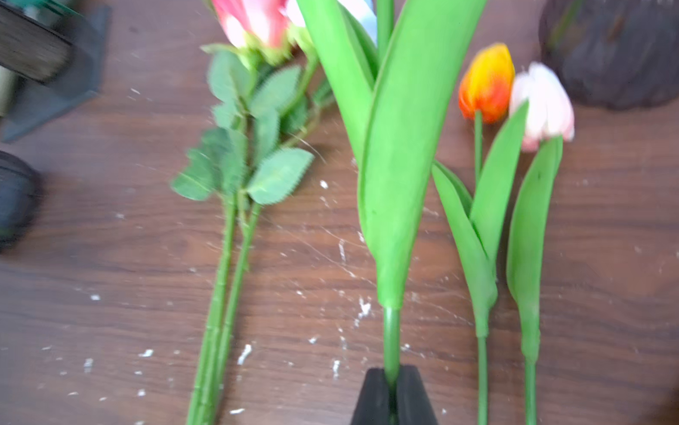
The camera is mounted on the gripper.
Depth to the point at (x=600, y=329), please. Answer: 13.7 cm
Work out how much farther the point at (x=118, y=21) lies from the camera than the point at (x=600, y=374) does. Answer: 31.9 cm
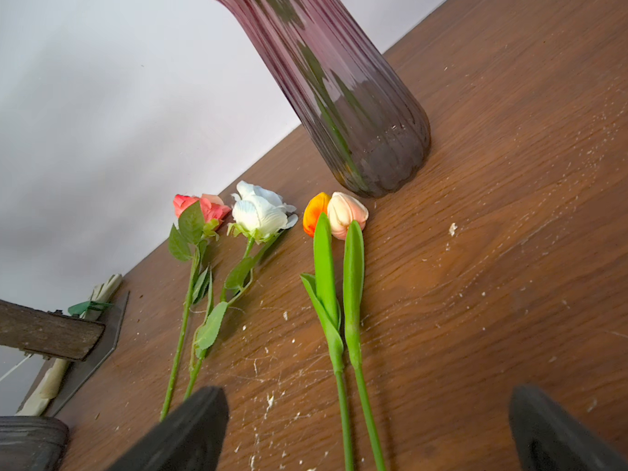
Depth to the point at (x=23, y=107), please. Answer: 55.2 cm
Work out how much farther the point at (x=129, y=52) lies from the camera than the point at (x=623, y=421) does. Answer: 38.8 cm
